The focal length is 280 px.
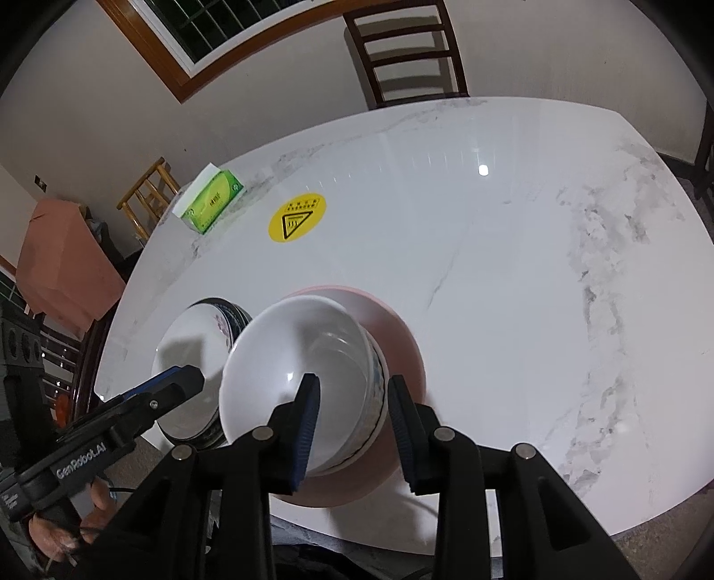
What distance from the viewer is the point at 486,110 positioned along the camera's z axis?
36.7 centimetres

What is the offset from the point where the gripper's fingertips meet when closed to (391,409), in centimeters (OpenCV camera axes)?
(1.5, 0.5, -2.3)

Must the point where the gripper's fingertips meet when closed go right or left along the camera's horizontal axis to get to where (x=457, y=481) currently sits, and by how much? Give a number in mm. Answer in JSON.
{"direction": "right", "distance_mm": 26}

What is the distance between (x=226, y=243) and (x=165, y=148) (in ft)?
4.243

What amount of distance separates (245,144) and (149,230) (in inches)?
41.62

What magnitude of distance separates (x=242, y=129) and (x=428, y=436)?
4.616 ft

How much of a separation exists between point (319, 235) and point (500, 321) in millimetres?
241

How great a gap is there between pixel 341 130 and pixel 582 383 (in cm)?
57.5

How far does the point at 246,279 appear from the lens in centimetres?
36.2

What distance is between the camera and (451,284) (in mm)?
251

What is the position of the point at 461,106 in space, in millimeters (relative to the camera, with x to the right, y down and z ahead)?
(211, -392, 395)

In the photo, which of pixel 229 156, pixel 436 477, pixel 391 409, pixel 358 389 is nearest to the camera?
pixel 436 477

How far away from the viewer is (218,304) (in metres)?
0.304

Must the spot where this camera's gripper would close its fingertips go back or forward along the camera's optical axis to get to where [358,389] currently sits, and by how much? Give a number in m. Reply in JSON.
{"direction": "forward", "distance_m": 0.043}

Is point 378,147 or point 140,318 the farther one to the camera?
point 140,318

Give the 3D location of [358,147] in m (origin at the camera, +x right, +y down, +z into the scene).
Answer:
(0.010, -0.285, 0.424)

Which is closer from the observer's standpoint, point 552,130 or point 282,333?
point 282,333

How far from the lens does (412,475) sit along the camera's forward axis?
68 millimetres

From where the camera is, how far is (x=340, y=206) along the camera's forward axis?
360 millimetres

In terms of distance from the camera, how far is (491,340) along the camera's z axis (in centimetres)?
21.5

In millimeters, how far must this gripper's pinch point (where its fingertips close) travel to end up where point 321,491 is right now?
77

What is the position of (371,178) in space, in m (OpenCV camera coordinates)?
(0.028, -0.188, 0.366)

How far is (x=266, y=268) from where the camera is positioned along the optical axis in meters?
0.357

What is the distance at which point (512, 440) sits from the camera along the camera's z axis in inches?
6.77

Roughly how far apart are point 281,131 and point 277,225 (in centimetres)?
97.0

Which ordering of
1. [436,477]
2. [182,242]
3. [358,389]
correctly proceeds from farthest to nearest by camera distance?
[182,242] > [358,389] > [436,477]

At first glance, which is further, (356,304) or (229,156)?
(229,156)
